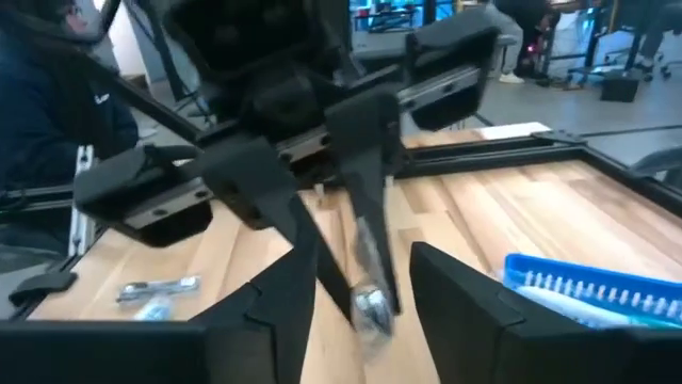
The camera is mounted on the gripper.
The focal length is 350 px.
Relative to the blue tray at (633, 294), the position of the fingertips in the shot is higher.
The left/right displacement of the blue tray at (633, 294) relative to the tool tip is 20.8 cm to the right.
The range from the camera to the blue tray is 25.3 cm.
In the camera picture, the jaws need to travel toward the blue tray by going down.
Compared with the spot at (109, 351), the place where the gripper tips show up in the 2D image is higher.
